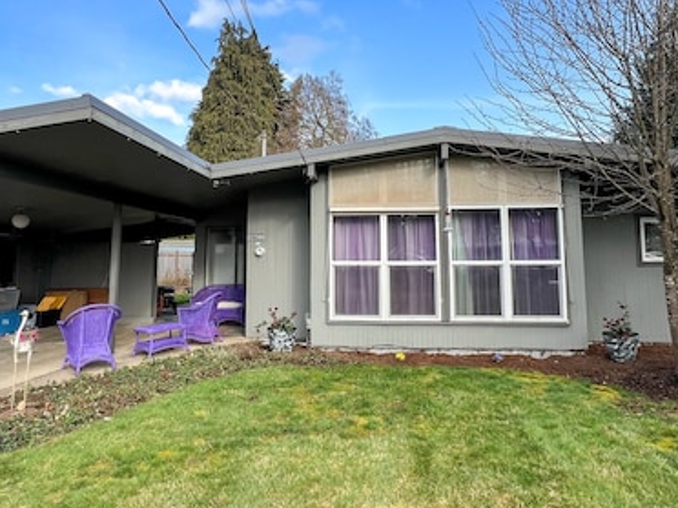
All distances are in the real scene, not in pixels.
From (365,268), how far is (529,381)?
2.79 metres

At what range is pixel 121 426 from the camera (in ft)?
15.1

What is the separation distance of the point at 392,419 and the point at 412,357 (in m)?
2.64

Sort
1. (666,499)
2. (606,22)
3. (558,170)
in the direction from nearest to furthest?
(666,499) → (606,22) → (558,170)

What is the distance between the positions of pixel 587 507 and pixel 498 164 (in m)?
5.04

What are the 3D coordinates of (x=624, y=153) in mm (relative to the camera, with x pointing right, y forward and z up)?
(3524, 6077, 1256)

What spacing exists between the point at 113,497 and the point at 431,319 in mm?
5015

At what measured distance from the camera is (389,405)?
16.7 ft

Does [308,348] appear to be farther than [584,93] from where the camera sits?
Yes

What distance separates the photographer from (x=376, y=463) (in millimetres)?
3730

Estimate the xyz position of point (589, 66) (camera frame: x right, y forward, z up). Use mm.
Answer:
(2868, 5548, 2159)

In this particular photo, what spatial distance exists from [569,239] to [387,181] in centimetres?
270

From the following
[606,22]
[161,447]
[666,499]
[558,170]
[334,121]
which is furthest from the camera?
[334,121]

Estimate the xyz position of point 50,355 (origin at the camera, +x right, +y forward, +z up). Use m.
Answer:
(-4.63, 8.30, -1.60)

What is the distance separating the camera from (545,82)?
586 cm

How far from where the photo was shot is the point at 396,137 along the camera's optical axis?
7.12 m

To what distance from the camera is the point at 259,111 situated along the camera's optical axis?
23118 millimetres

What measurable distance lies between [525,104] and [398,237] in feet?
8.47

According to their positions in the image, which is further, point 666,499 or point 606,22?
point 606,22

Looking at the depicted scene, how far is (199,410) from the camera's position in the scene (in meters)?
5.03

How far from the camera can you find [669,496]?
10.3ft

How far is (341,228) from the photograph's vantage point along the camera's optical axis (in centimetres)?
775
